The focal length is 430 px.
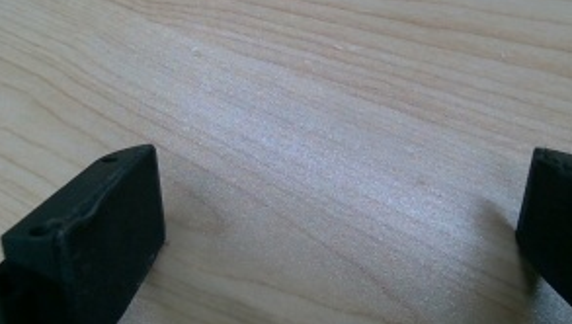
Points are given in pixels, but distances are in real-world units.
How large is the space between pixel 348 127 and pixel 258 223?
35 millimetres

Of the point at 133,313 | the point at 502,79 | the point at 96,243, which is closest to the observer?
the point at 96,243

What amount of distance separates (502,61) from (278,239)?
8.3 centimetres

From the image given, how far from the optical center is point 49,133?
115 millimetres

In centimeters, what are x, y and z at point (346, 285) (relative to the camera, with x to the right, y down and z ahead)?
(1.4, 2.8, 9.5)

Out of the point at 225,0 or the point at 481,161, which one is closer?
the point at 481,161

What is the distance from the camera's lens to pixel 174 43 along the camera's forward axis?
0.127 m

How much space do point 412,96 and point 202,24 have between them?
6.7 centimetres

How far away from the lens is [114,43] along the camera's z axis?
128 mm

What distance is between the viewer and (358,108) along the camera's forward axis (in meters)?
0.115

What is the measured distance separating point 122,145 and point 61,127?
0.018 m

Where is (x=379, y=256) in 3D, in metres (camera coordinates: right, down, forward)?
(0.022, 0.022, 0.098)

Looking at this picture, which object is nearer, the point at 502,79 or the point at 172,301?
the point at 172,301

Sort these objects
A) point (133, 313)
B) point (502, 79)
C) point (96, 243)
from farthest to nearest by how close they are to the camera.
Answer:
point (502, 79) > point (133, 313) > point (96, 243)

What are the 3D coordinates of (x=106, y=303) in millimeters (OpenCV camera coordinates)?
(-29, 23, 71)

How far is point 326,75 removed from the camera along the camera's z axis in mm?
120

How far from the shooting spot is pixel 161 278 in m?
0.098

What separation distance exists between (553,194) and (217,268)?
0.233 ft

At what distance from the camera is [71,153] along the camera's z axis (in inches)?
4.44

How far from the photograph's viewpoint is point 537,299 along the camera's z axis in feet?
0.302

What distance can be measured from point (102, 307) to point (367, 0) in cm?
11.2

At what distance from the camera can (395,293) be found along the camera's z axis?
94 mm

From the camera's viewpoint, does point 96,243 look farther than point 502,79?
No
